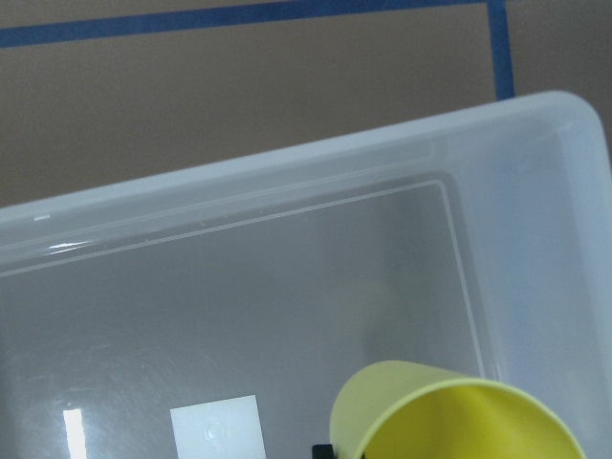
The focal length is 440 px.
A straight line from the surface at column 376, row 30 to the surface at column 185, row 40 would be 9.9 centimeters long.
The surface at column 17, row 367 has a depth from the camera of 22.8 centimeters.
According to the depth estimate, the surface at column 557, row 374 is 19.1 centimeters from the camera.
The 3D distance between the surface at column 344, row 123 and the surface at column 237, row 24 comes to 7.6 centimeters.
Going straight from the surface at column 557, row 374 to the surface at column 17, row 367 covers 25.9 centimeters.
